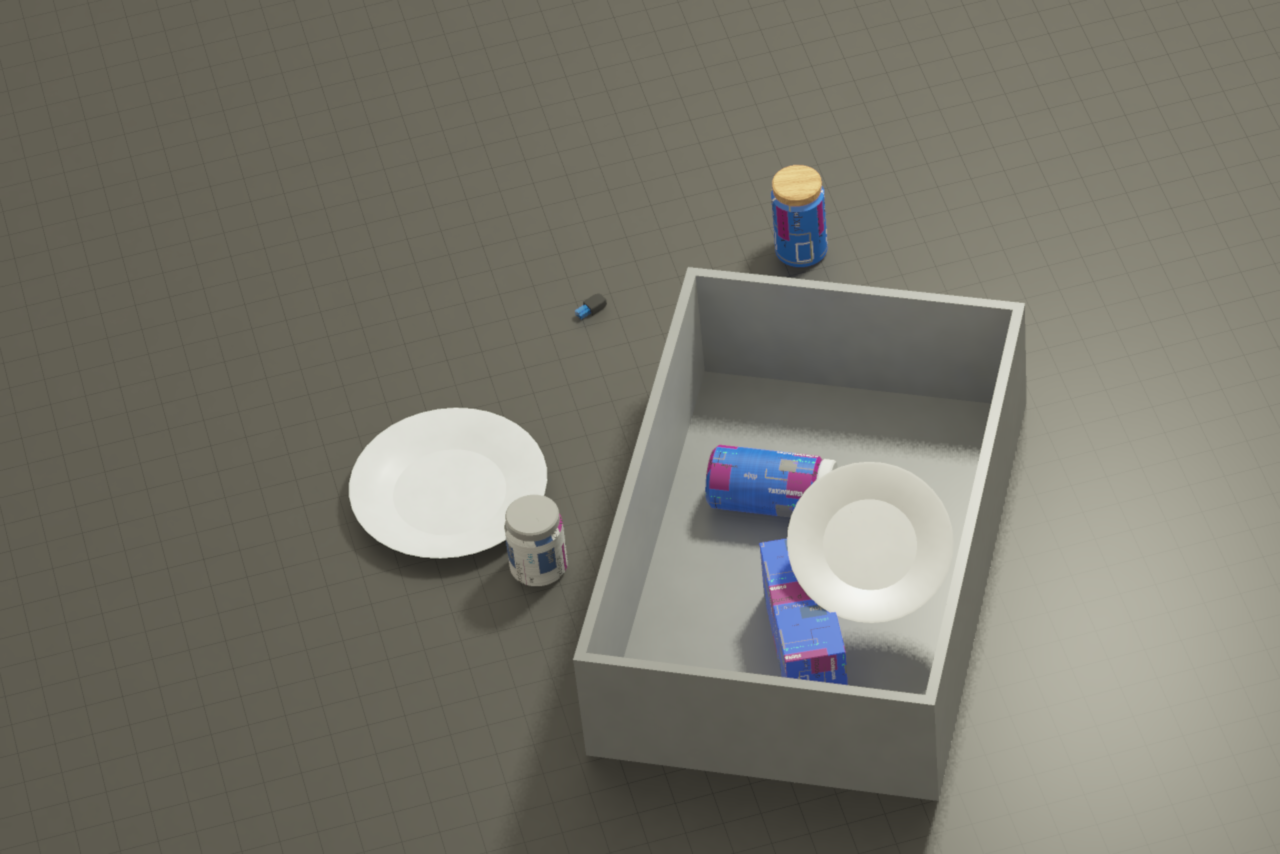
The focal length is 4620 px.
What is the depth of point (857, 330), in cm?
543.1
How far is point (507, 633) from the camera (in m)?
5.299
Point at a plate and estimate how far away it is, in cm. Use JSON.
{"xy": [870, 542], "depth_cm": 519.4}
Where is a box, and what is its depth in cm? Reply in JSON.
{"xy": [800, 623], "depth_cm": 515.2}
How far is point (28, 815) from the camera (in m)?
5.175
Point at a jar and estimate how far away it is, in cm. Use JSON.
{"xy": [799, 216], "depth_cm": 558.0}
